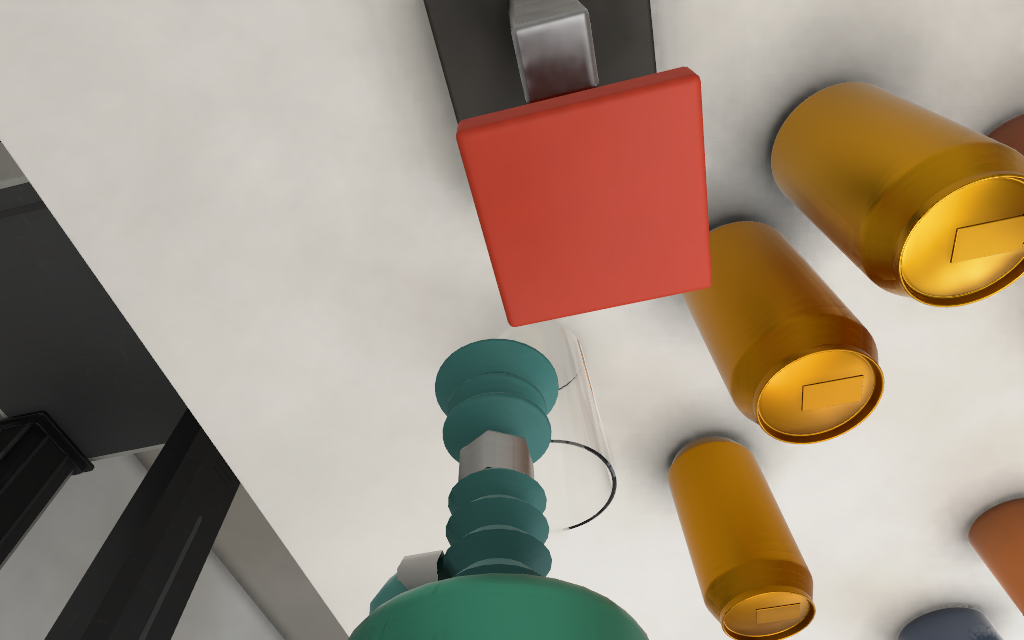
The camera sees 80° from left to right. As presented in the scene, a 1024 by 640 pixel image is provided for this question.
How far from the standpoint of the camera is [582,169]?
0.155 metres

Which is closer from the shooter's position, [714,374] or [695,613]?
[714,374]

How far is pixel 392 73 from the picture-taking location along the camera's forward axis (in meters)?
0.289

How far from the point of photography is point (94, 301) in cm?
89.7

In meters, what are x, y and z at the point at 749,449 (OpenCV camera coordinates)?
(0.168, 0.091, 0.433)

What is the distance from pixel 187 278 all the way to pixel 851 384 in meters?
0.340

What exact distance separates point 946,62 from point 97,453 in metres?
1.259

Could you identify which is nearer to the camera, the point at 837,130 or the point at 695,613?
the point at 837,130

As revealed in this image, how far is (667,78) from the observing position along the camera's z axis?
146mm

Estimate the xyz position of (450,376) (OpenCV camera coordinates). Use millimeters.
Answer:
(-12, 11, 119)

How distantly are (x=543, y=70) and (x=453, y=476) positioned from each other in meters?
0.318

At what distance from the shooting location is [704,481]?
1.279 ft

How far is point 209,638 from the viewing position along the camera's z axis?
153.8 centimetres

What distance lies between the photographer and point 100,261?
13.38 inches

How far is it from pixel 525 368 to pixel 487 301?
244 mm

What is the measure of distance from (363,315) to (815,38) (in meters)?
0.274

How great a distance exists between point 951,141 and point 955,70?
0.379 ft

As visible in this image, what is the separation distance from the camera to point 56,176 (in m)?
0.313

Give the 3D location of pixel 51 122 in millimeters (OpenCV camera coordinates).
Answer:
(-223, -96, 298)

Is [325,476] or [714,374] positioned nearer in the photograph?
[714,374]

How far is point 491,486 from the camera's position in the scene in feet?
0.312

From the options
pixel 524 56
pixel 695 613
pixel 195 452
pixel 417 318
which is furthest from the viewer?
pixel 195 452

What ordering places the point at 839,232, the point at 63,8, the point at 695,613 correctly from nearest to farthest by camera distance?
the point at 839,232 → the point at 63,8 → the point at 695,613
